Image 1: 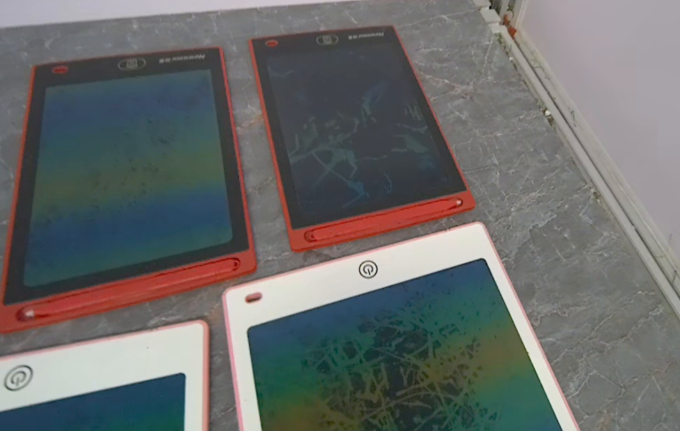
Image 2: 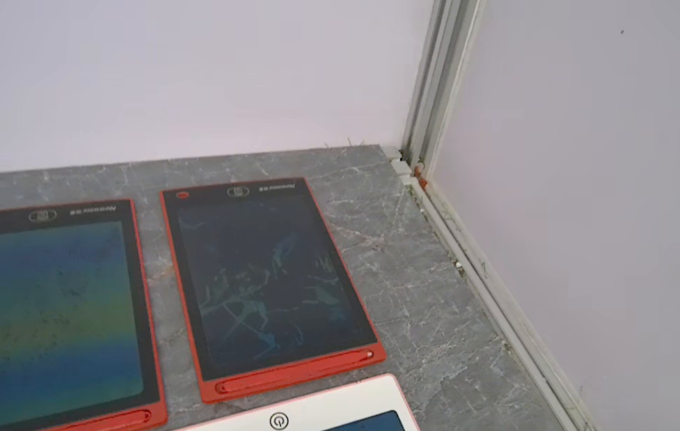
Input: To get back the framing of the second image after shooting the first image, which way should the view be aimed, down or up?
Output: up
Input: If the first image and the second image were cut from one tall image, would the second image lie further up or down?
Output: up
